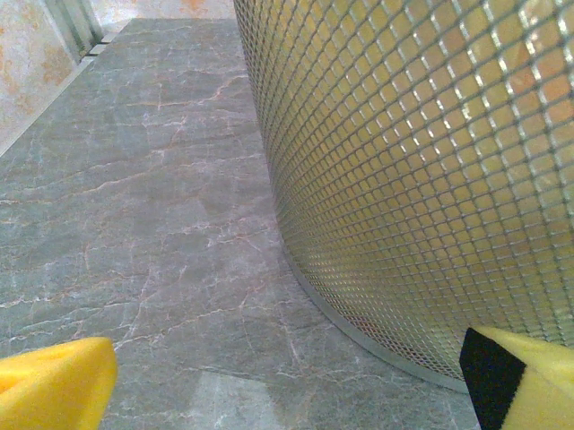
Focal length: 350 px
How far does the surface at (100, 90) sit from the surface at (229, 251)?
[A] 4.2 inches
[B] 8.9 inches

B

Q: distance between the surface at (521, 245) and the surface at (127, 293)?
[A] 3.4 inches
[B] 0.8 inches
[C] 1.7 inches
[D] 7.0 inches

D

Along the camera's optical axis, how much farther is the surface at (37, 165) than the surface at (229, 251)?
[A] 2.2 inches
[B] 0.8 inches
[C] 0.5 inches
[D] 1.4 inches

A

Looking at this photo, what's the depth of the surface at (420, 341)?
[A] 5.2 inches
[B] 8.4 inches

A

